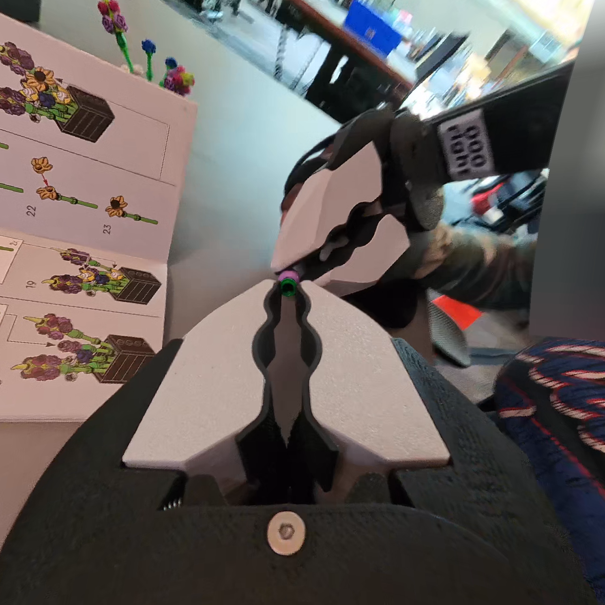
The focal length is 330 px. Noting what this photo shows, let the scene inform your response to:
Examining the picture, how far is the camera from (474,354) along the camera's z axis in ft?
6.038

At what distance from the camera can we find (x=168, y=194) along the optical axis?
20.0cm

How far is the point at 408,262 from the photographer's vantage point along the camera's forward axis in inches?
8.01

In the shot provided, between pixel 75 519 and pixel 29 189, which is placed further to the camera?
pixel 29 189

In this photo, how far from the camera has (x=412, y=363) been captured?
0.284ft

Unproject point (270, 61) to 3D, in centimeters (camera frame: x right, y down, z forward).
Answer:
(-34.9, -259.4, 358.1)

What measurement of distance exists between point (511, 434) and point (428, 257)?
16.1 cm

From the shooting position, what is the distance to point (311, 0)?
1477 millimetres

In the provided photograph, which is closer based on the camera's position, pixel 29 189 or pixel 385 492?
pixel 385 492

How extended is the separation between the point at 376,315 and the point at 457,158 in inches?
5.15

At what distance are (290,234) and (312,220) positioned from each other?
0.012m

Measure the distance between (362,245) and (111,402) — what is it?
5.34 inches

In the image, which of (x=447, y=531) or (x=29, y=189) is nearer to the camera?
(x=447, y=531)

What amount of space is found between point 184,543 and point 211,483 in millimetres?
11

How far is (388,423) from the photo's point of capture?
0.231 feet

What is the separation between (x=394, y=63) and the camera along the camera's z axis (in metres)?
1.591

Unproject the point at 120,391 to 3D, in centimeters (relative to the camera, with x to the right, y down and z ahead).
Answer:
(-4.4, 2.2, 7.6)

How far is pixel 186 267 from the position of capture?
219 mm

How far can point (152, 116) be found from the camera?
0.190 metres

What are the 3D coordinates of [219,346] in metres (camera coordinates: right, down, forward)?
(-0.023, 0.013, 0.091)

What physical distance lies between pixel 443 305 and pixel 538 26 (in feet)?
20.356
